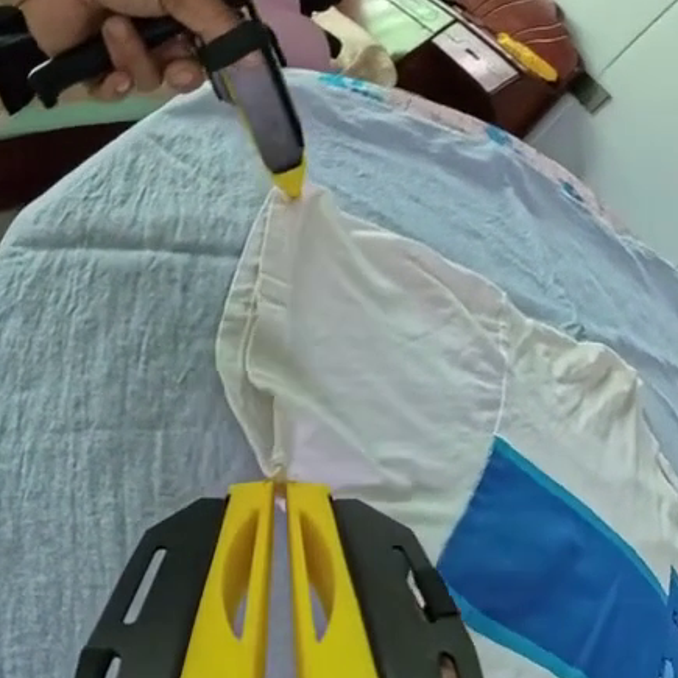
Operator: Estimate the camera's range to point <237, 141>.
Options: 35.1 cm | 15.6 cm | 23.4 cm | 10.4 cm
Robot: 35.1 cm
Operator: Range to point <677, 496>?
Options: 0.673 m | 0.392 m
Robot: 0.392 m
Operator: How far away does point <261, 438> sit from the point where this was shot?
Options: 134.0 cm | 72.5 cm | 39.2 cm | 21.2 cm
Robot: 21.2 cm
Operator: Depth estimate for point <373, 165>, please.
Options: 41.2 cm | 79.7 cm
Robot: 41.2 cm
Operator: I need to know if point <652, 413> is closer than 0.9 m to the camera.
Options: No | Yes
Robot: Yes
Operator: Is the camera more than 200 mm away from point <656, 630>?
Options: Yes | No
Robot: Yes
